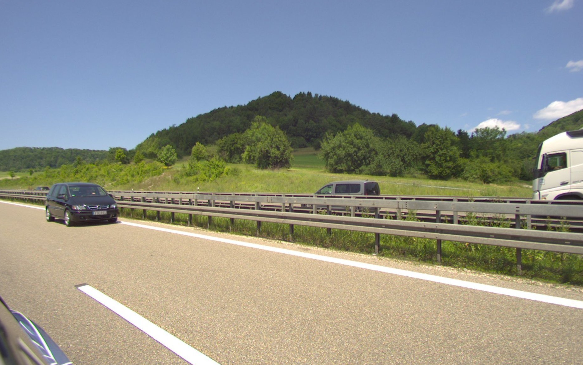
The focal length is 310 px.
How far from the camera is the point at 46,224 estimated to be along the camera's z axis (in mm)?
12754

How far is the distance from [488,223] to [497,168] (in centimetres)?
6154

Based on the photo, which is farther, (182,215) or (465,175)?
(465,175)

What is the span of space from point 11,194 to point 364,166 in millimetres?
57074

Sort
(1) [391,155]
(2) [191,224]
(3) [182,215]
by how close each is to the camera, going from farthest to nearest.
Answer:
(1) [391,155], (3) [182,215], (2) [191,224]

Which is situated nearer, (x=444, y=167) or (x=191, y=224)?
(x=191, y=224)

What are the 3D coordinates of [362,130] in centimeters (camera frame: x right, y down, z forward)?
(1475, -1062, 6556)

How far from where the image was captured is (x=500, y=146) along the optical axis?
6048cm

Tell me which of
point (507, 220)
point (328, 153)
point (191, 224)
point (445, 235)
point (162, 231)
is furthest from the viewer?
point (328, 153)

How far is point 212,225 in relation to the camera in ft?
37.6

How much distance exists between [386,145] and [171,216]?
5625 cm

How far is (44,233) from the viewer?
10.1 metres

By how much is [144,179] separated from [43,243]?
69378 mm

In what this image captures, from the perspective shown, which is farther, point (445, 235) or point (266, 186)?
point (266, 186)

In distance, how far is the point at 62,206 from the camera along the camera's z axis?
11917 millimetres

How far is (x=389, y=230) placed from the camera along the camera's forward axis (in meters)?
6.55

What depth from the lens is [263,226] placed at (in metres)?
9.64

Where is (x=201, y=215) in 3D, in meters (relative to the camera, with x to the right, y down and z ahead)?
(-3.34, 1.19, 11.59)

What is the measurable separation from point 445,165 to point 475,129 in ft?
43.0

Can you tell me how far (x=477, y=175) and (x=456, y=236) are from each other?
59.4 m

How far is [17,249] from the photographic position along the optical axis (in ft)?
24.8

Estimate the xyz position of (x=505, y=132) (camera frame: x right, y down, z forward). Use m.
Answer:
(41.89, -9.57, 61.69)

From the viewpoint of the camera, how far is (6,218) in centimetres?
1528
